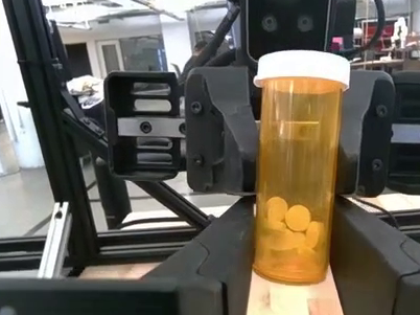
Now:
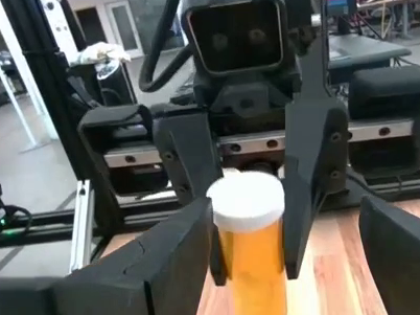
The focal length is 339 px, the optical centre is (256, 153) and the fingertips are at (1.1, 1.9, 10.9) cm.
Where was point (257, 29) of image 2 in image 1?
[306, 17]
